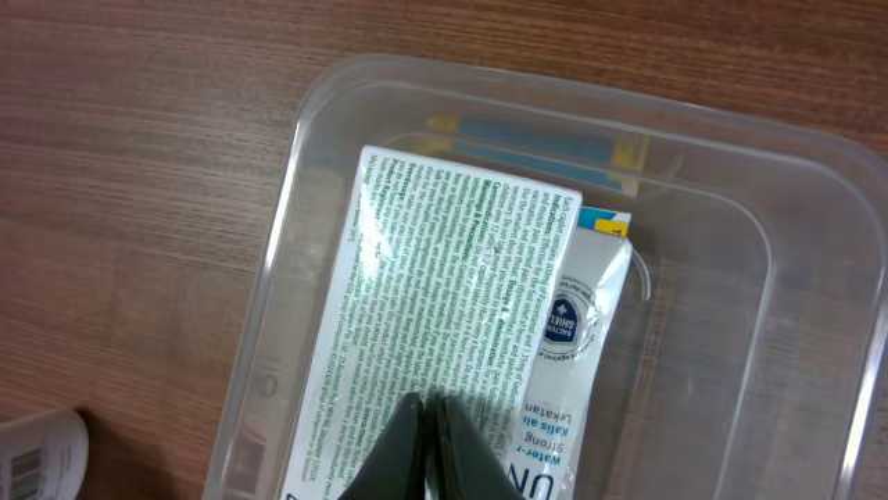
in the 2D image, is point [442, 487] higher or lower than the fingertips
In the 2D image, point [442, 487] appears lower than the fingertips.
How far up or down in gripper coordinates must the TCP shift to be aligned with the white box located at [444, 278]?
The gripper's vertical error to the white box located at [444, 278], expressed in its own frame, is 0.023 metres up.
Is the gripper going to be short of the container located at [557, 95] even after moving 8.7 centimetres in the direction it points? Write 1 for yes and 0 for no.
1
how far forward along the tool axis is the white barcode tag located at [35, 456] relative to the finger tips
0.069 metres forward.
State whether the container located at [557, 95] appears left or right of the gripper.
I'd say right.
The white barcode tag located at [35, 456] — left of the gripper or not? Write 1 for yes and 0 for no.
1
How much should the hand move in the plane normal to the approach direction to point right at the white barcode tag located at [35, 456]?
The sideways and vertical offset from the gripper's axis to the white barcode tag located at [35, 456] is 0.180 metres left and 0.095 metres down.
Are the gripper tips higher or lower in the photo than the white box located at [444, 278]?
In the photo, the gripper tips appear lower than the white box located at [444, 278].
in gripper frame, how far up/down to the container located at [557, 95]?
For the arm to point straight at the container located at [557, 95], its up/down shift in the gripper frame is 0.050 metres up.
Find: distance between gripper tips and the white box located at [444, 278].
The fingertips are 0.029 metres from the white box located at [444, 278].
